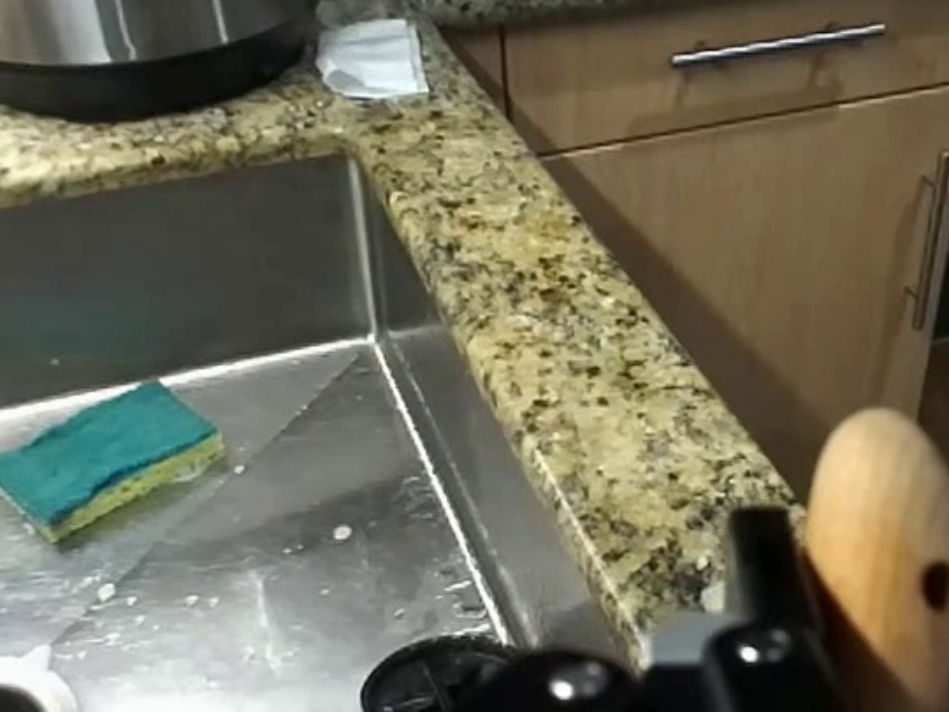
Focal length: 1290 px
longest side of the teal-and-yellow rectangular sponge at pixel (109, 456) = 11.2 cm.
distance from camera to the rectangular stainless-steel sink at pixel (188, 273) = 78.6 cm.
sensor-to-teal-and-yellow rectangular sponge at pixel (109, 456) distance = 74.3 cm.
